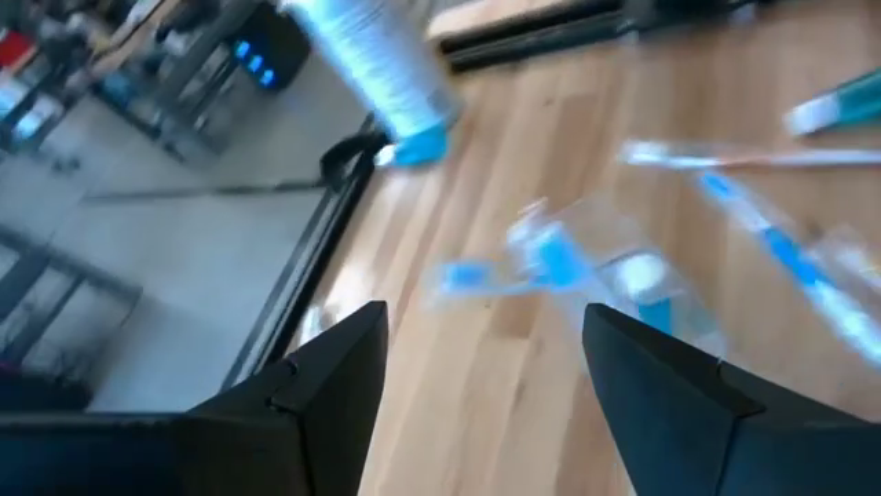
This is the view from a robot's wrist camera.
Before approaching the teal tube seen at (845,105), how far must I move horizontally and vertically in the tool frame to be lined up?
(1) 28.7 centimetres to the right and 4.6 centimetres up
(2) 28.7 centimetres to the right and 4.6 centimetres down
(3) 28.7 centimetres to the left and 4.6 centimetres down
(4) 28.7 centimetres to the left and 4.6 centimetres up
1
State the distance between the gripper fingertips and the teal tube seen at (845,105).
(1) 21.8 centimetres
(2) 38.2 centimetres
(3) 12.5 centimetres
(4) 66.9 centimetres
2
